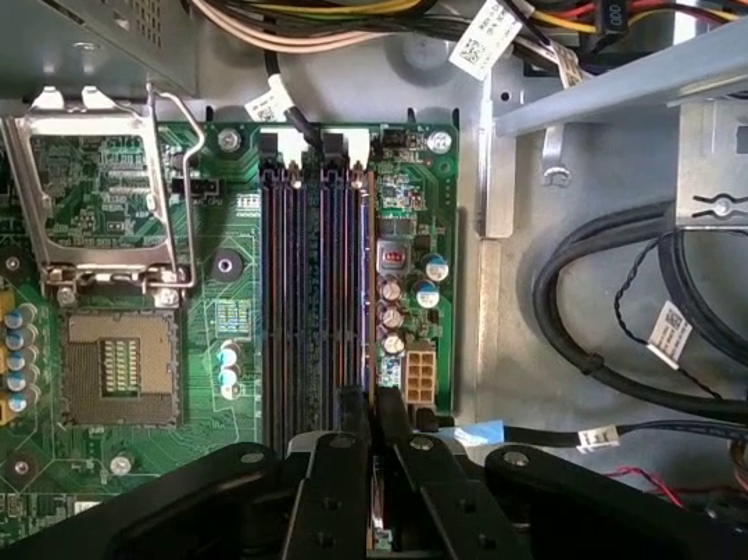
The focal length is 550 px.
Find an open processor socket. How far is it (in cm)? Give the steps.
Pixel: (118, 365)
Opposite edges: (64, 368), (175, 368)
Size in the image = 175 − 64 = 111 px
True size ≈ 3.9 cm
Depth = focal length × true size / size in the image = 550 × 3.9 / 111 = 19.3 cm
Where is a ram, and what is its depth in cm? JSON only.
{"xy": [368, 298], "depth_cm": 18.4}
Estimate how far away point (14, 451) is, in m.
0.196
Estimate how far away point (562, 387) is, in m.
0.209
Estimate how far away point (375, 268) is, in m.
0.185
